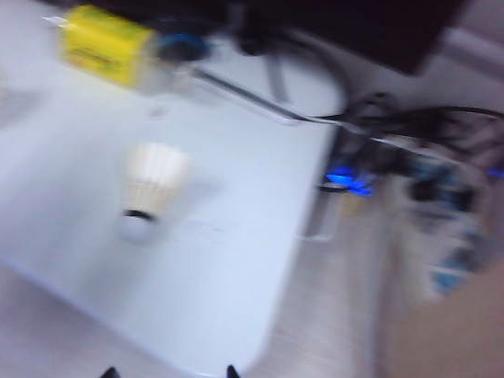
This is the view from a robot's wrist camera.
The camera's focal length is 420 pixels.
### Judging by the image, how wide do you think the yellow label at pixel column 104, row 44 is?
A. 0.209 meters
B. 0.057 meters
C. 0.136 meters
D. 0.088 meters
D.

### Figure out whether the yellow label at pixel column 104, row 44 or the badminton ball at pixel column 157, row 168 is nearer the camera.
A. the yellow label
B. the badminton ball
B.

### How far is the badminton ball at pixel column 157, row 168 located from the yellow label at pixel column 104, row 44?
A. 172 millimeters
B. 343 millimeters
A.

